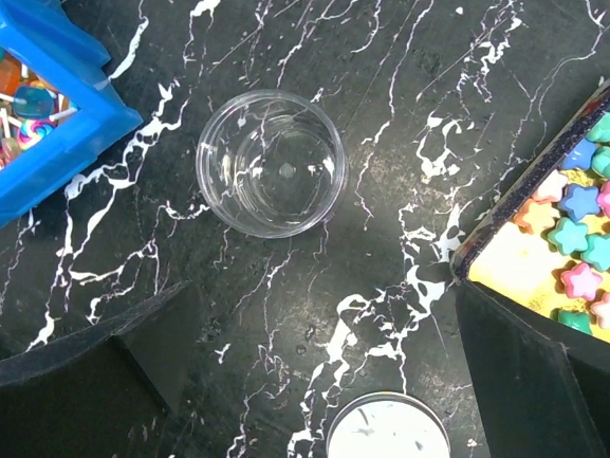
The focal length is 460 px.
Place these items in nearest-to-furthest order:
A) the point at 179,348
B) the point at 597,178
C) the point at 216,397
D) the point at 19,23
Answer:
1. the point at 179,348
2. the point at 19,23
3. the point at 597,178
4. the point at 216,397

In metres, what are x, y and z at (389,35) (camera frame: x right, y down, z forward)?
(0.056, -0.128, 0.301)

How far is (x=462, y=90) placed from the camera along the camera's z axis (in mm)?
295

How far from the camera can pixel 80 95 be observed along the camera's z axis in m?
0.259

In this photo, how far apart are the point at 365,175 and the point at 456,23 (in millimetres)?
115

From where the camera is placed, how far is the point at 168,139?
32.8 cm

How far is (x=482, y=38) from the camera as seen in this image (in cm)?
29.2

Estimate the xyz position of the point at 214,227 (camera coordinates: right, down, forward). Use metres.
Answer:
(-0.063, -0.001, 0.326)

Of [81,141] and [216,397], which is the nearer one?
[81,141]

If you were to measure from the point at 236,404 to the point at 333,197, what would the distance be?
173 millimetres

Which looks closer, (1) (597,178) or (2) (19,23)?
(2) (19,23)

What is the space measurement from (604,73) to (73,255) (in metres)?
0.385

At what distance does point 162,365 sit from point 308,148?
21.6cm

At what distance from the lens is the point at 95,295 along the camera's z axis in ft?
1.122

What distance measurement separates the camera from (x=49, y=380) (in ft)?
0.243

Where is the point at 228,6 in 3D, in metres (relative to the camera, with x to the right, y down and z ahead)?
(-0.052, -0.152, 0.317)

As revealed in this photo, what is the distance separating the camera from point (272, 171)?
1.038 feet

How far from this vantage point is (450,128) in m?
0.297

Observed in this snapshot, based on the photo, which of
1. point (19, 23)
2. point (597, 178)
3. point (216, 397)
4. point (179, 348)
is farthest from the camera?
point (216, 397)

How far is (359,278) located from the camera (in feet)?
1.021

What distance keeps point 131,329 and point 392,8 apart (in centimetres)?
27.6

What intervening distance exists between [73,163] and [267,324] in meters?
0.166
